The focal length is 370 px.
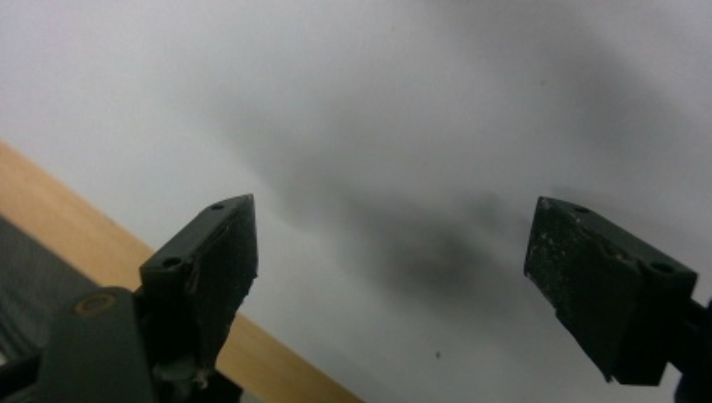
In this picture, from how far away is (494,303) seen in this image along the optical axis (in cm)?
12.5

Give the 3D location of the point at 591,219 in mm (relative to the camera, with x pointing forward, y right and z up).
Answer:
(80, 52, -4)

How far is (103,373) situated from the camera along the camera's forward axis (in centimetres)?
4.5

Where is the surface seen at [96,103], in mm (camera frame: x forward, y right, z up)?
(127, -91, 34)

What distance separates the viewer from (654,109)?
0.348ft

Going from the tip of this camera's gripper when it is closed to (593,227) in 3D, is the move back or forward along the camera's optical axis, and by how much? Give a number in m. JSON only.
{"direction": "back", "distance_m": 0.036}

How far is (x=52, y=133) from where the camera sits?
13.2 centimetres

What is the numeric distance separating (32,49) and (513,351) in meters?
0.198

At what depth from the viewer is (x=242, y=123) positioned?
12.2cm

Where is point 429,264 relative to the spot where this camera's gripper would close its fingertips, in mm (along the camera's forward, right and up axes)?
(13, 16, -15)

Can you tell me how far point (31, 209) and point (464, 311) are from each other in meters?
0.169

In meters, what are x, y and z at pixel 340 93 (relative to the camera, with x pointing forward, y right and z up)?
(0.116, -0.005, 0.034)

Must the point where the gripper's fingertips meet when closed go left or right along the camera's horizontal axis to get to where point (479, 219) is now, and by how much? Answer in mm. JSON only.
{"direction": "right", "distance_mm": 32}

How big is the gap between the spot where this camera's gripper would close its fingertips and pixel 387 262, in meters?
0.021

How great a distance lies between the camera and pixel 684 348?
62 millimetres

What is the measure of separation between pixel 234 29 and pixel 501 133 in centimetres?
9.0

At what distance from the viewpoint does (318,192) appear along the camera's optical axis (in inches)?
4.90

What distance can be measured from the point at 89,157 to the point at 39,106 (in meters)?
0.025

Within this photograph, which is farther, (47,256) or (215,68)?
(47,256)

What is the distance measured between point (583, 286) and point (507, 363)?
0.068 m

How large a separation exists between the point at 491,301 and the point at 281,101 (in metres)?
0.098

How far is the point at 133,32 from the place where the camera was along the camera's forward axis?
0.394 feet

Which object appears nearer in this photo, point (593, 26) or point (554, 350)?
point (593, 26)

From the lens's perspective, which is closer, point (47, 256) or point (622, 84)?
point (622, 84)

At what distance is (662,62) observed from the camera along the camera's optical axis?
0.103m
